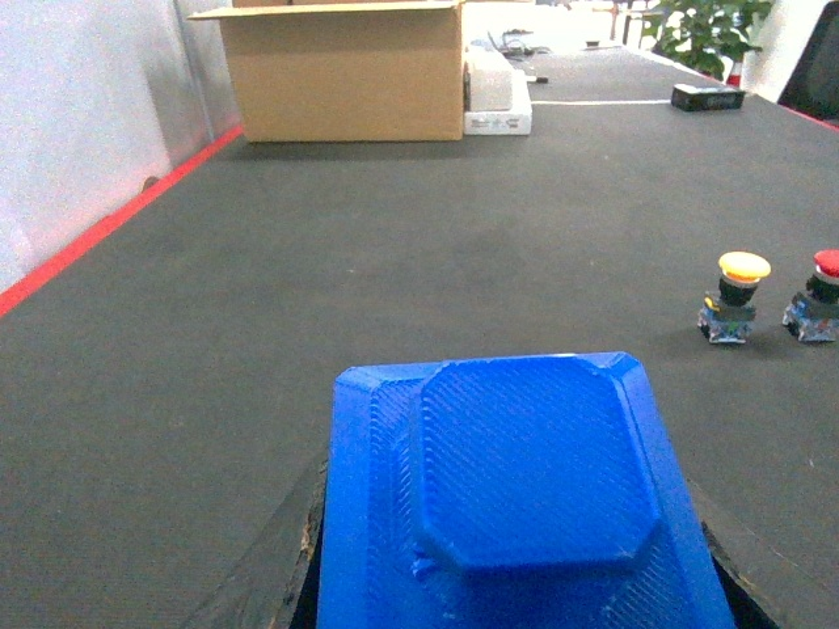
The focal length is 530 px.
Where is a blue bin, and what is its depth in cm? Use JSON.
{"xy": [507, 492], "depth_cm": 6.3}
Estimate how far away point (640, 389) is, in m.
0.072
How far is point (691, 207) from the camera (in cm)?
77.0
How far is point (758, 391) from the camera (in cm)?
43.2
